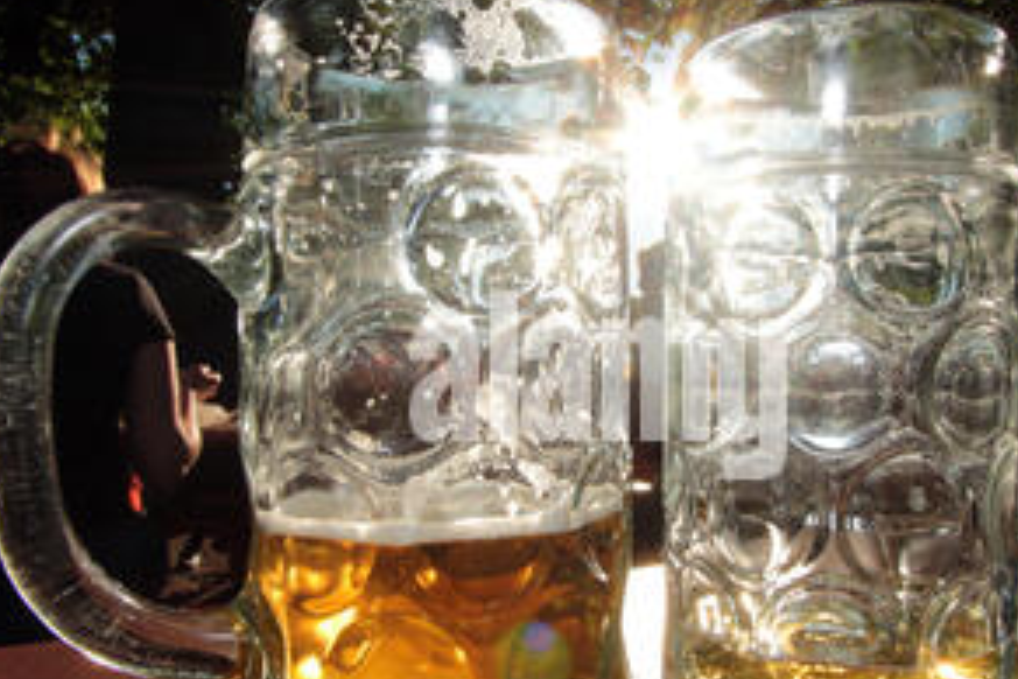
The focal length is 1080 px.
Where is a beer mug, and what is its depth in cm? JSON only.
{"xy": [383, 407], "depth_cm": 24.6}
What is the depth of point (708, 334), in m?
0.290
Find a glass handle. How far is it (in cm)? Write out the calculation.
Position in the image: (33, 449)
Endpoints: (61, 208), (103, 663)
Span in the image = sqrt((103 - 61)^2 + (663 - 208)^2) = 457 px
Real span ≈ 10.4 cm
Depth = focal length * real span / span in the image = 1080 * 10.4 / 457 = 24.6 cm
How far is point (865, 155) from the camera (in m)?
0.271
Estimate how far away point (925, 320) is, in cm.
27.1
